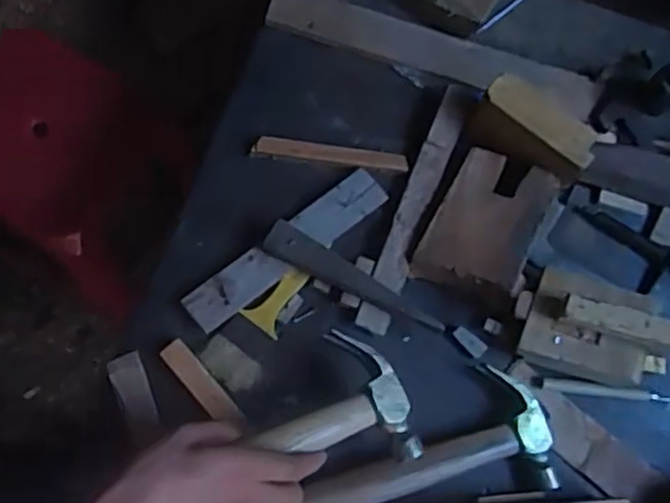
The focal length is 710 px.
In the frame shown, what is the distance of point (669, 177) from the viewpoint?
739 millimetres

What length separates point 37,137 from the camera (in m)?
1.023

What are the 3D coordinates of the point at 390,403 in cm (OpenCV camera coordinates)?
(4.5, 12.6, 58.1)

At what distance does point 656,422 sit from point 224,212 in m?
0.456

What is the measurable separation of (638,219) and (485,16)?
0.253 metres

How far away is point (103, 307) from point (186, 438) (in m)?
0.918

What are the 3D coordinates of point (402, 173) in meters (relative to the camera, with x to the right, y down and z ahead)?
(0.064, -0.074, 0.715)

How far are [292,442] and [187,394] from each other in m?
0.125

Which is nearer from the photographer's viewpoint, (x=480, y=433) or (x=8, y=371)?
(x=480, y=433)

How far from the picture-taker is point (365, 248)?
2.256ft

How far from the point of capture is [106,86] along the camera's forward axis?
1.014 m

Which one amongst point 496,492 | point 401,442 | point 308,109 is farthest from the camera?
point 308,109

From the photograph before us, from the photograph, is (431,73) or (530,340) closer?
(530,340)

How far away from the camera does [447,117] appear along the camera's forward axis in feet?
2.398

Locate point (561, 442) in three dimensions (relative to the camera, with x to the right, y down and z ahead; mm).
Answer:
(208, 178, 663)

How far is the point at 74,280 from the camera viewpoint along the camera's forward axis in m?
1.315

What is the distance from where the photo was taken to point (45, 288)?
1.306m

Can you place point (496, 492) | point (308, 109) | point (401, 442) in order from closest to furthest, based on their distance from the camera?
point (401, 442)
point (496, 492)
point (308, 109)

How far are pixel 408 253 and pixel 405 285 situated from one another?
30 mm

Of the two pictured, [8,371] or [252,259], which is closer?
[252,259]

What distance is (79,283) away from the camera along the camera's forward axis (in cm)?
131.6

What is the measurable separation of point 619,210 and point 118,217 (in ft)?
2.927

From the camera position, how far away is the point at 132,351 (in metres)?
0.620
